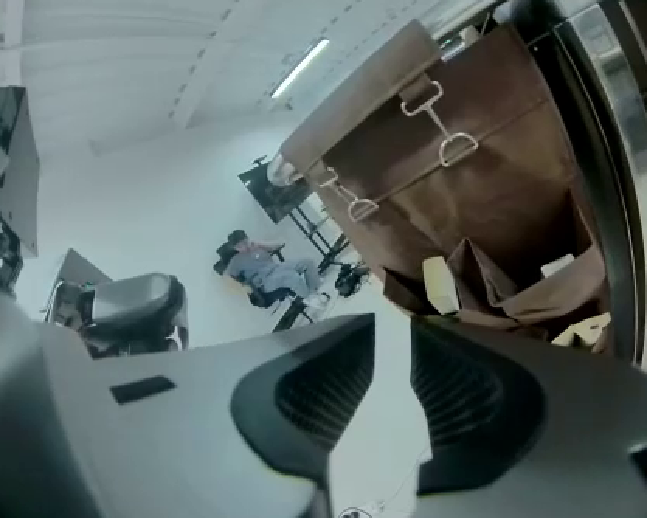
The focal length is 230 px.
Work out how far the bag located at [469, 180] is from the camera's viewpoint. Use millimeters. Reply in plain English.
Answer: Its depth is about 163 mm.
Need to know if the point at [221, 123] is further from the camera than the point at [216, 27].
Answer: yes
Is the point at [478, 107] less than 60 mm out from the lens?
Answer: no
